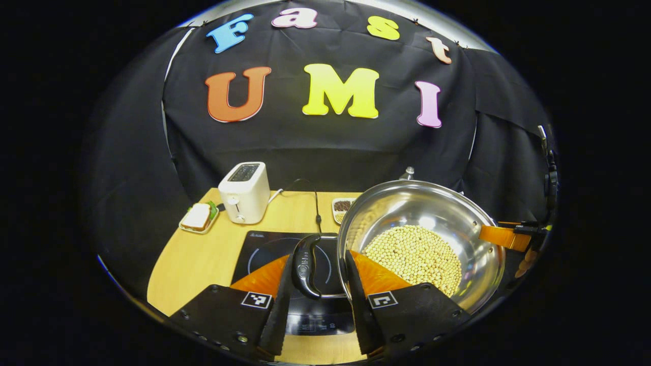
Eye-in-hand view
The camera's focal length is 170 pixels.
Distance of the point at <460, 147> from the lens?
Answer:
around 66.5 centimetres
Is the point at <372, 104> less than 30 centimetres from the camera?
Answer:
nope
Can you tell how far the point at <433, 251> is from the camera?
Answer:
around 20.7 centimetres
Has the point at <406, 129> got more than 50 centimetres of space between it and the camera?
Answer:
yep
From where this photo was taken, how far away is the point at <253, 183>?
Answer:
around 44.8 centimetres
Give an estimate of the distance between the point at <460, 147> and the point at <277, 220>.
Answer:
around 102.7 centimetres
